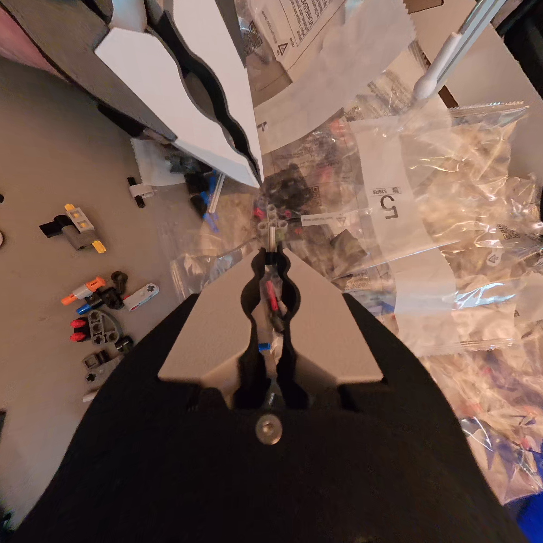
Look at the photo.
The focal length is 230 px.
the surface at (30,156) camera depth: 162 mm.
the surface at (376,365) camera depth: 67 mm.
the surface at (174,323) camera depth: 80 mm.
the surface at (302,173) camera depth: 178 mm.
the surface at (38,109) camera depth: 169 mm.
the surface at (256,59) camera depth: 213 mm.
